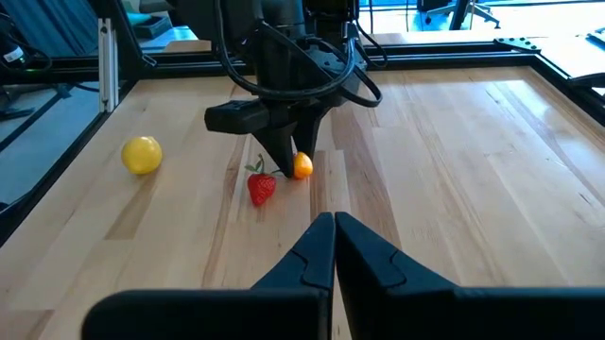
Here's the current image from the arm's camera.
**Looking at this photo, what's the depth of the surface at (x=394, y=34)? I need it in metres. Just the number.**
0.67

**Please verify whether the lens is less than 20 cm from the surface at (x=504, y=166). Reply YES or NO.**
NO.

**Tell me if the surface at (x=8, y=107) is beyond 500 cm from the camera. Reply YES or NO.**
NO.

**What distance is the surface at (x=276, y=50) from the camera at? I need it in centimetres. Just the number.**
28

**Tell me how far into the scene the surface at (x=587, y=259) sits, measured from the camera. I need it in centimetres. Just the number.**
28

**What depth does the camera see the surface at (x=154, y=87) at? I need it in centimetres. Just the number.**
54

